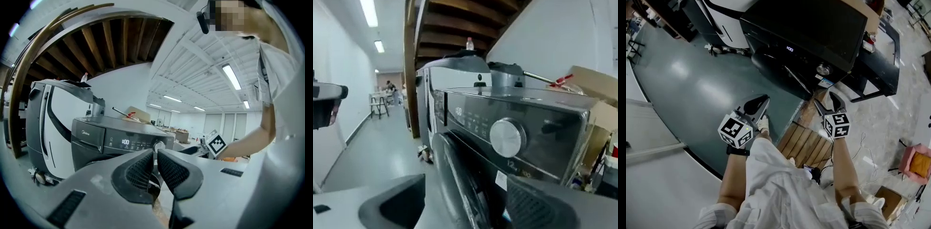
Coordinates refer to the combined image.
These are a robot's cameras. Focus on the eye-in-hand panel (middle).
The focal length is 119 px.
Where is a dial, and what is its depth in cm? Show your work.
Position in the image: (508, 137)
Edges: (499, 119), (517, 155)
Size in the image = √((517 − 499)² + (155 − 119)²) = 40 px
Actual size ≈ 6.4 cm
Distance from the camera = focal length × actual size ÷ size in the image = 119 × 6.4 ÷ 40 = 19.0 cm
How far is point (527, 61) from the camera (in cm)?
143.0
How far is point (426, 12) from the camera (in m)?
1.007
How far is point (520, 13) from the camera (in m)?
1.260
